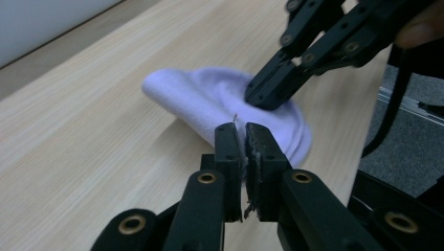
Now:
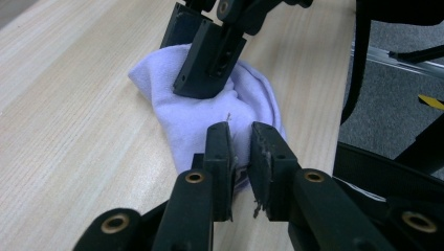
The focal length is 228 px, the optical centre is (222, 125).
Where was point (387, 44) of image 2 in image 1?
[418, 95]
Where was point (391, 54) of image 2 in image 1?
[420, 105]
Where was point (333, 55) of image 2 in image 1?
[368, 86]
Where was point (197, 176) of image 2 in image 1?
on the gripper
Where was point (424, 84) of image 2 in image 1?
out of view
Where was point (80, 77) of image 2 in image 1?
hidden
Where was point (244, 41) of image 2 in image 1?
moved
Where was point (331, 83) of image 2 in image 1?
[364, 106]
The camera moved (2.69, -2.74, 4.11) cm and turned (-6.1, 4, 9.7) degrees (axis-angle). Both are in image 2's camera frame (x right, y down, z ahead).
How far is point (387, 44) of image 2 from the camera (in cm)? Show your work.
In image 1: (418, 95)
Lens distortion: small
With the camera's turn undone = (418, 95) rotated by (6.1, -4, -9.7) degrees = (387, 42)
Shift in y = 42 - 44 = -2 px, too small to triangulate
Estimated depth ≈ 115.8 cm
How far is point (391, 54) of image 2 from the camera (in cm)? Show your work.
In image 1: (420, 105)
Lens distortion: small
With the camera's turn undone = (420, 105) rotated by (6.1, -4, -9.7) degrees = (390, 51)
Shift in y = 51 - 54 = -3 px, too small to triangulate
Estimated depth ≈ 110.4 cm
